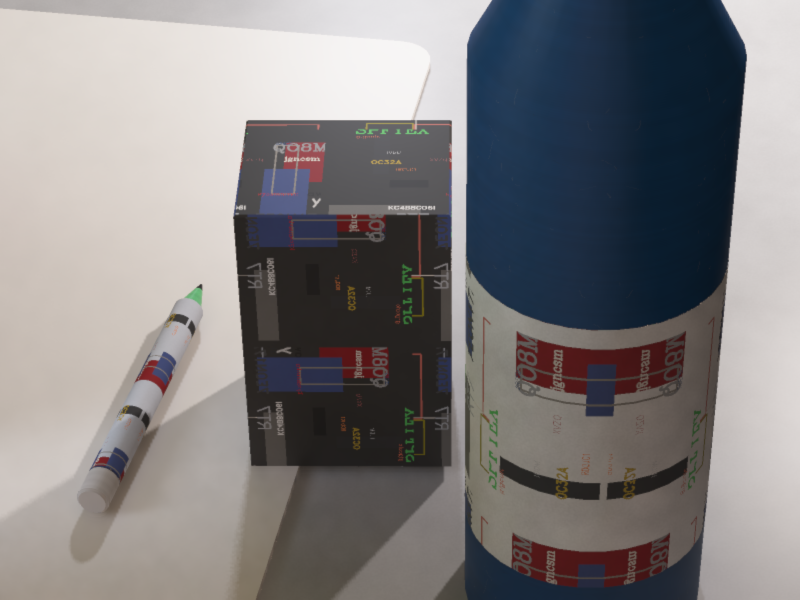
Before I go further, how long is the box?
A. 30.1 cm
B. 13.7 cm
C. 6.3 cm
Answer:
B
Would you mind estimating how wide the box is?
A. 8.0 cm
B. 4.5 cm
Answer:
A
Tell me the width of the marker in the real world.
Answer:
1.3 cm
